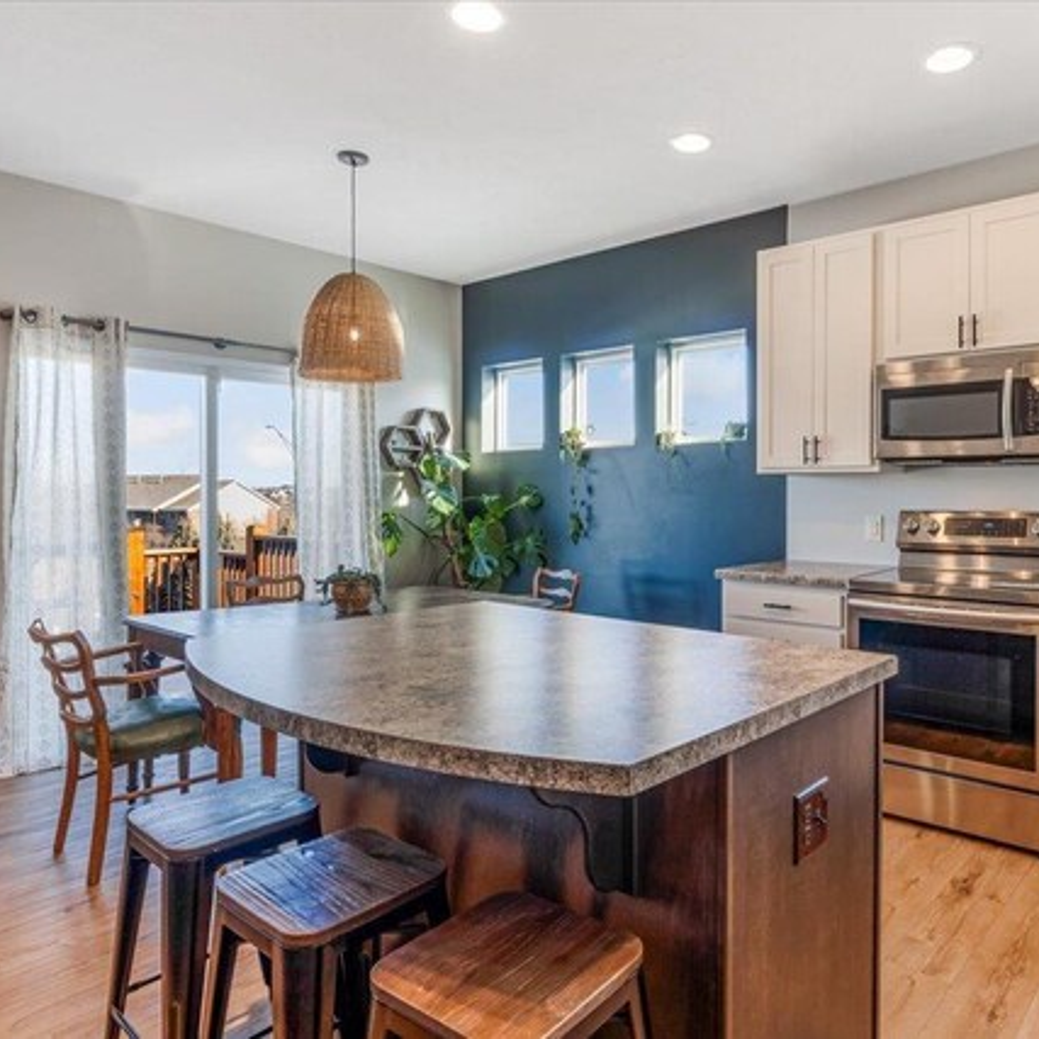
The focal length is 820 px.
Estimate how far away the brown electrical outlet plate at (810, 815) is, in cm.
140.9
